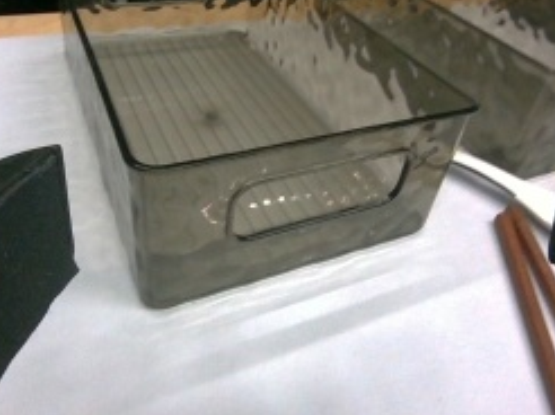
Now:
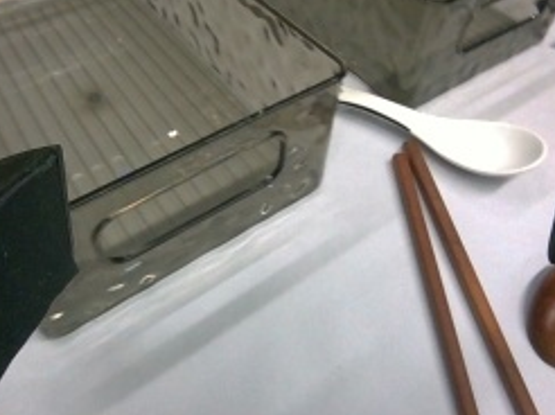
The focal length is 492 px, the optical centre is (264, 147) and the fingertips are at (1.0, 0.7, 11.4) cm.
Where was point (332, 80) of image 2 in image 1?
[462, 112]
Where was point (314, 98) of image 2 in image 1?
[442, 124]
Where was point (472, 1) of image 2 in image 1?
out of view
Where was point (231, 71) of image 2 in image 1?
[342, 113]
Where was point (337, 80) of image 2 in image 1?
[467, 112]
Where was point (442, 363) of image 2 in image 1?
out of view
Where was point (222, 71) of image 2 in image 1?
[332, 113]
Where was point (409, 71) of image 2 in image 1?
[516, 145]
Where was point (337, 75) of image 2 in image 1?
[466, 109]
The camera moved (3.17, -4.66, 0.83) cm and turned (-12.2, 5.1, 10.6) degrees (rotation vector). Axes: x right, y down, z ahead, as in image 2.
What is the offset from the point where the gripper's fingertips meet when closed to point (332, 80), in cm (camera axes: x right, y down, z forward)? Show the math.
Same point in image 1: (462, 112)
Lens distortion: small
Without the rotation = (462, 112) rotated by (12.2, -5.1, -10.6) degrees = (401, -26)
Shift in y = -26 - 80 = -106 px
Pixels from centre = -26 - 147 = -173 px
Depth = (focal length * move down - pixels from centre * move ahead) / shift = (492 * (-4.66) - (-173) * 0.83) / (-106) = (-2292.72 - (-143.59)) / (-106) = -2149.13 / (-106) = 20.3 cm
Right of the camera = (x - centre x) * depth / focal length = (332 - 264) * 20.3 / 492 = 2.8 cm
Down from the camera = (y - centre y) * depth / focal length = (80 - 147) * 20.3 / 492 = -2.8 cm
From the fingertips = (right, down, depth) - fingertips = (2.8, -2.8, 20.3) - (1.0, 0.7, 11.4) = (1.8, -3.5, 8.9) cm
If I closed now, would that point be between the fingertips? no
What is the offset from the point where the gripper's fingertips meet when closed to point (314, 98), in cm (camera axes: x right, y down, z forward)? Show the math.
Same point in image 1: (442, 124)
Lens distortion: small
Without the rotation = (442, 124) rotated by (12.2, -5.1, -10.6) degrees = (383, -10)
Shift in y = -10 - 98 = -108 px
Pixels from centre = -10 - 147 = -157 px
Depth = (focal length * move down - pixels from centre * move ahead) / shift = (492 * (-4.66) - (-157) * 0.83) / (-108) = (-2292.72 - (-130.31)) / (-108) = -2162.41 / (-108) = 20.0 cm
Right of the camera = (x - centre x) * depth / focal length = (314 - 264) * 20.0 / 492 = 2.0 cm
Down from the camera = (y - centre y) * depth / focal length = (98 - 147) * 20.0 / 492 = -2.0 cm
From the fingertips = (right, down, depth) - fingertips = (2.0, -2.0, 20.0) - (1.0, 0.7, 11.4) = (1.0, -2.7, 8.6) cm
If I closed now, would that point be between the fingertips? no
